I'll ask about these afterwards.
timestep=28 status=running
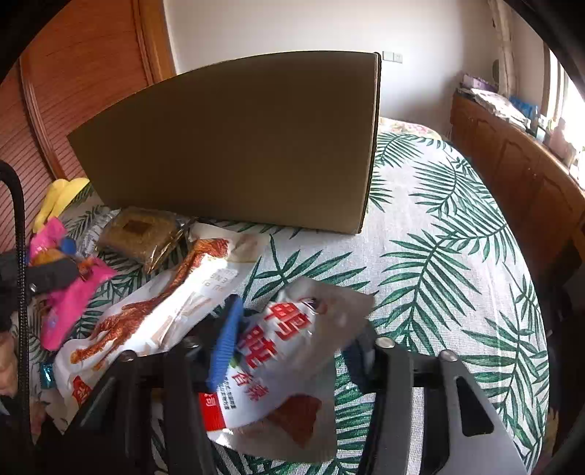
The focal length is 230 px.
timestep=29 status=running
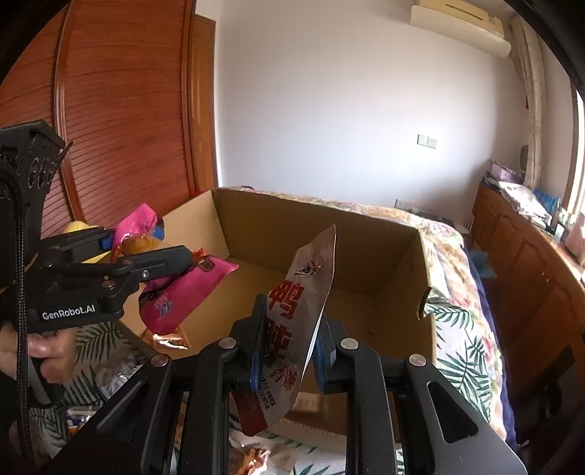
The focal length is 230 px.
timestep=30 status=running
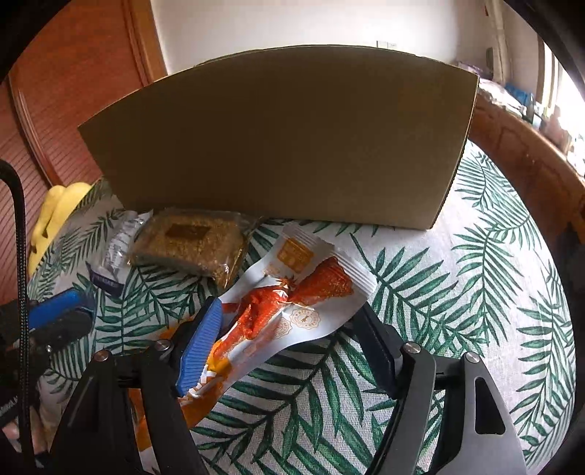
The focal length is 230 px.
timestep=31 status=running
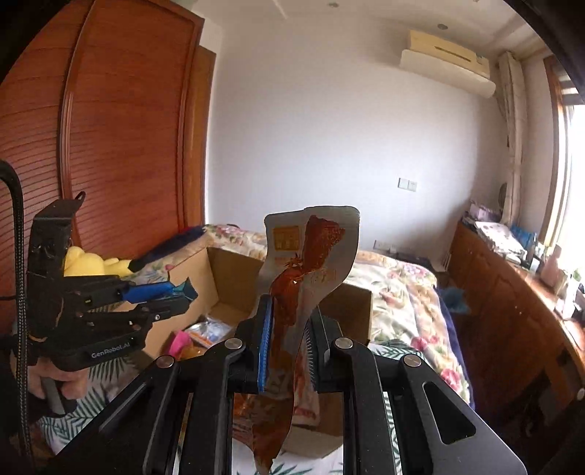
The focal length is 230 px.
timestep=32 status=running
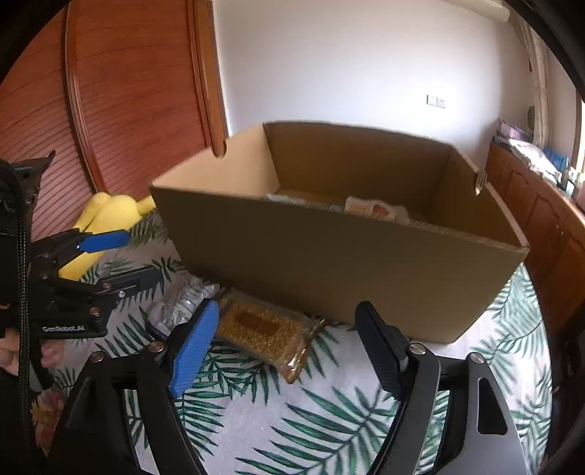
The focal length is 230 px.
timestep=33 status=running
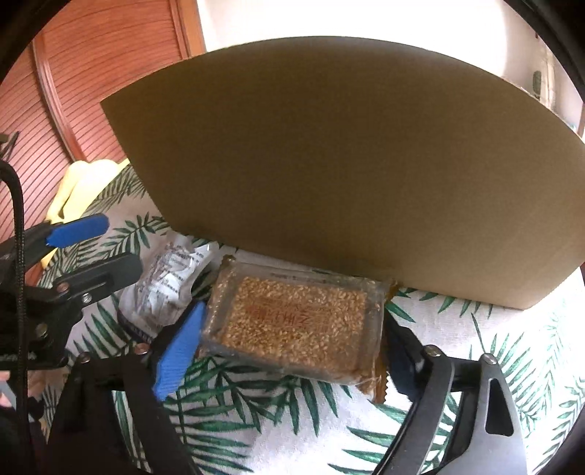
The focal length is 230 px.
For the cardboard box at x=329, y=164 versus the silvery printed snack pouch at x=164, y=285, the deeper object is the silvery printed snack pouch.
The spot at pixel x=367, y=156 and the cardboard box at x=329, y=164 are 14 mm apart.
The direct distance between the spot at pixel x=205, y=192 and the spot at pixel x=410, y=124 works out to 98 mm.
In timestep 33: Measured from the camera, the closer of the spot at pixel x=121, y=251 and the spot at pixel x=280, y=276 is the spot at pixel x=280, y=276.
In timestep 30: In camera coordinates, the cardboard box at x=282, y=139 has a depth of 117 mm.
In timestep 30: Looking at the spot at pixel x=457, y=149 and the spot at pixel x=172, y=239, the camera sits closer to the spot at pixel x=457, y=149.
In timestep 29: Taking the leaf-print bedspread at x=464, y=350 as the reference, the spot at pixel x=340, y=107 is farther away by 1319 mm.
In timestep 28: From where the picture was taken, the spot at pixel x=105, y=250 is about 168 mm away.
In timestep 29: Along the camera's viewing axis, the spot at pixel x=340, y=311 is 291 mm out.
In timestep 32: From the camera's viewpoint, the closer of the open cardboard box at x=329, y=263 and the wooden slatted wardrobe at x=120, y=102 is the open cardboard box.
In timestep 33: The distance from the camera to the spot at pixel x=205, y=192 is 110 mm.
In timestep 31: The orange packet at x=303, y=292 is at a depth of 110 mm.
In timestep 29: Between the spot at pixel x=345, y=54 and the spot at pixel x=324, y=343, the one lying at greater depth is the spot at pixel x=345, y=54.
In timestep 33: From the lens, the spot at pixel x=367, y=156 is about 64 mm away.
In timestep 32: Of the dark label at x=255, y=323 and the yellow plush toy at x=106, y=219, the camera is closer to the dark label.
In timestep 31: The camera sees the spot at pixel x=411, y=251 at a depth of 1869 mm.
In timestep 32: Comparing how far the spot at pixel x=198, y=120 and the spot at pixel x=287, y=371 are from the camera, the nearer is the spot at pixel x=287, y=371.
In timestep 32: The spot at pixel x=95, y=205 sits 494 mm from the camera.
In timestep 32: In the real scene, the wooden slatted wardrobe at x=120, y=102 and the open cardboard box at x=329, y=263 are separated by 965 mm, point to point.
